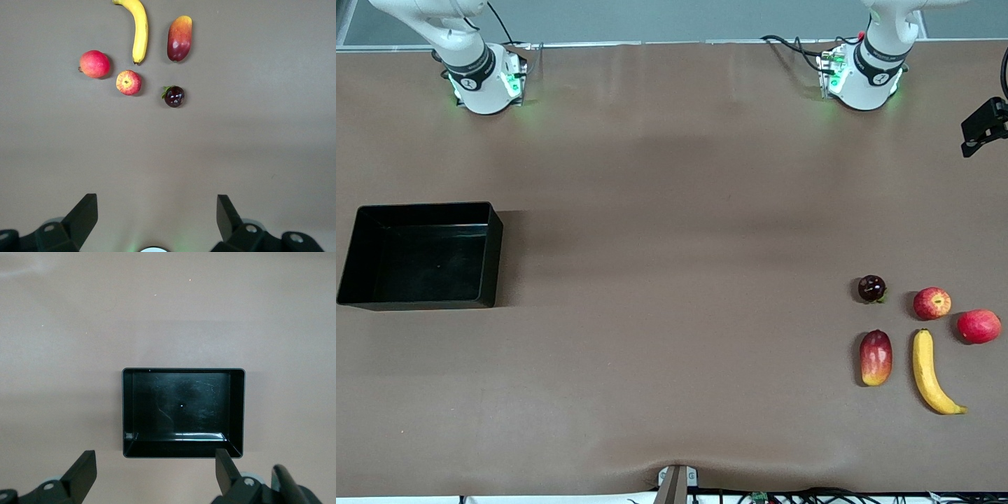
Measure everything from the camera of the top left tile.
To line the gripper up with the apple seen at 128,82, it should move 10.2 cm to the left and 15.3 cm up.
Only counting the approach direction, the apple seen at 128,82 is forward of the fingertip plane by 40.4 cm.
